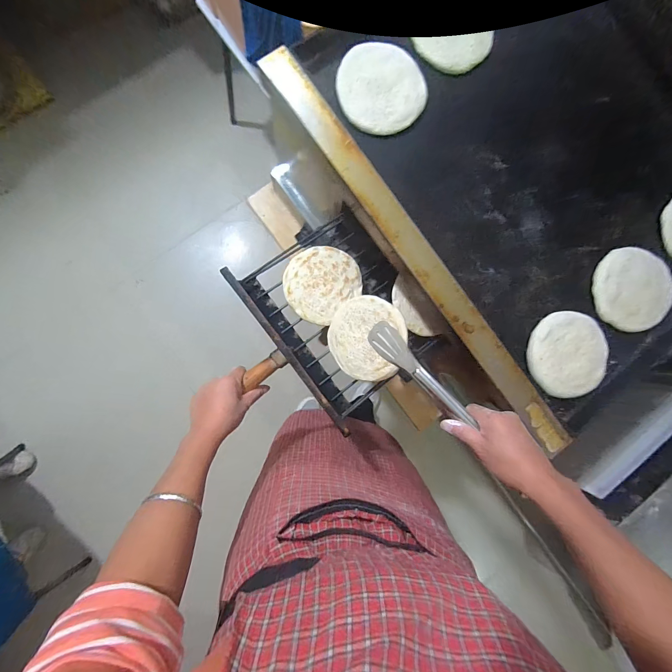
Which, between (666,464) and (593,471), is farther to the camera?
(593,471)

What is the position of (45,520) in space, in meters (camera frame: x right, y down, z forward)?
(-1.020, 0.649, 1.121)

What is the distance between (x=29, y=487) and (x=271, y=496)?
1.209m

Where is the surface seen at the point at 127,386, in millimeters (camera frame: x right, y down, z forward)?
(-936, 225, 1436)

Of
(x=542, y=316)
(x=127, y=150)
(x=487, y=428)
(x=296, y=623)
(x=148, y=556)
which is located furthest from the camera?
(x=127, y=150)

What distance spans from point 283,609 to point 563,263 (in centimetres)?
55.3

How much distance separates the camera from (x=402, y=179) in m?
0.477

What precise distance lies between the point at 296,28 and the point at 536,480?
73.6cm

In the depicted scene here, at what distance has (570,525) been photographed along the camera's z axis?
1.031 ft

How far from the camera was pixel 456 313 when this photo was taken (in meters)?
0.435

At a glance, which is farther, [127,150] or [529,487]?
[127,150]

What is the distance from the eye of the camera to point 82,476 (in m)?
1.231

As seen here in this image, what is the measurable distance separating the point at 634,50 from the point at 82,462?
1.872 metres

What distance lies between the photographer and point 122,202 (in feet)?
4.260

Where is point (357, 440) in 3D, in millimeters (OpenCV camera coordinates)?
(47, 225, 687)

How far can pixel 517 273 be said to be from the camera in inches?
18.79

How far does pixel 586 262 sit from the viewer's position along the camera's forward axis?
0.494 m

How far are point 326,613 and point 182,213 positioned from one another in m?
1.506

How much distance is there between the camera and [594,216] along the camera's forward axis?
493mm

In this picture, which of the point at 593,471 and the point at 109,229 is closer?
the point at 593,471

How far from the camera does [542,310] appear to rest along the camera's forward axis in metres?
0.486

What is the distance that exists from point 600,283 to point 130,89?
1.480 m

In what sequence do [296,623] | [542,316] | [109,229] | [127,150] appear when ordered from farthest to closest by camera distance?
[109,229] → [127,150] → [542,316] → [296,623]
